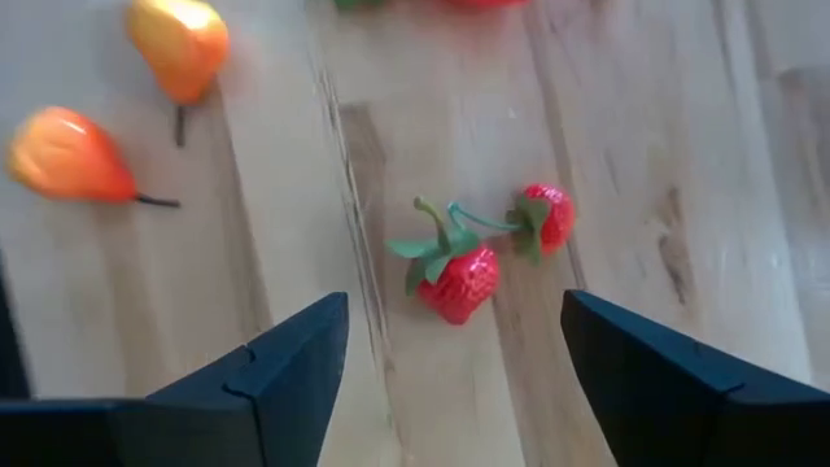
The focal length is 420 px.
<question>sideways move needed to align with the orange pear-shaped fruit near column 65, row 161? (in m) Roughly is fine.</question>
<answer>I'd say 0.13 m to the left.</answer>
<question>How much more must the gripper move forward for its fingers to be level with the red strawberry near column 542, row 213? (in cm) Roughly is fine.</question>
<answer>The red strawberry near column 542, row 213: 5 cm.</answer>
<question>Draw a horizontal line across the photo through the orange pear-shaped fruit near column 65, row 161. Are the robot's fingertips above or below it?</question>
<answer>In the photo, the robot's fingertips are below the orange pear-shaped fruit near column 65, row 161.</answer>
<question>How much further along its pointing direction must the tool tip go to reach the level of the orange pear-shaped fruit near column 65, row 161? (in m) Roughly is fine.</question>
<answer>0.04 m ahead.</answer>
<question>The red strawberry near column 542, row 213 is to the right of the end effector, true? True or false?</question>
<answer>true</answer>
